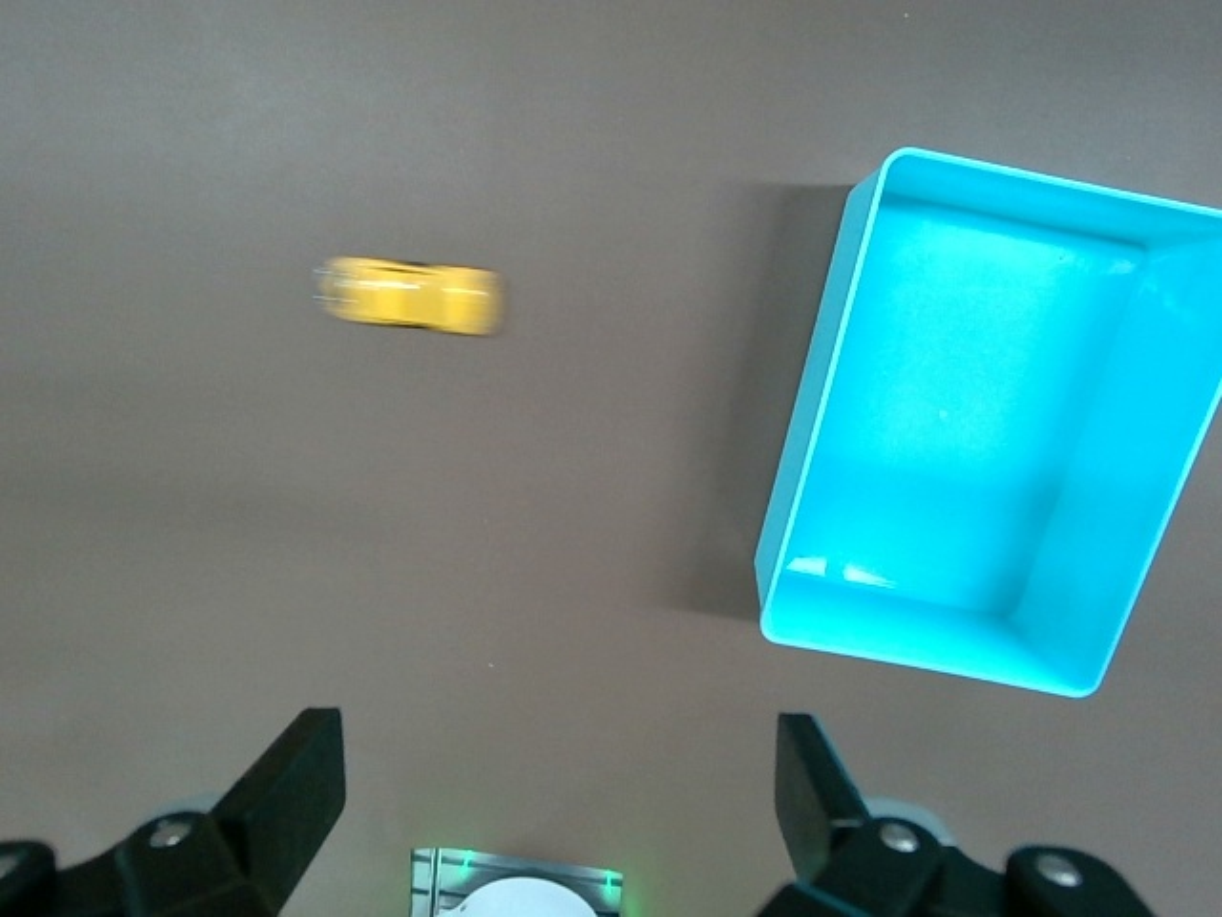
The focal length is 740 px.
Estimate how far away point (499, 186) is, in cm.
52.9
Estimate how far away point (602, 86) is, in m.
0.511
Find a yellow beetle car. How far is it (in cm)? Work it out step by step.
Position in the image: (375, 291)
Edge pixels: (320, 287), (501, 303)
Size in pixels = sqrt((501 - 320)**2 + (303 - 287)**2) = 182 px
True size ~ 13.7 cm
Distance = focal length * true size / size in pixels = 740 * 13.7 / 182 = 55.7 cm
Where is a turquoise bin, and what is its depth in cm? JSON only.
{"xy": [1012, 377], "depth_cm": 54.9}
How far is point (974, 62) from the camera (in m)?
0.500
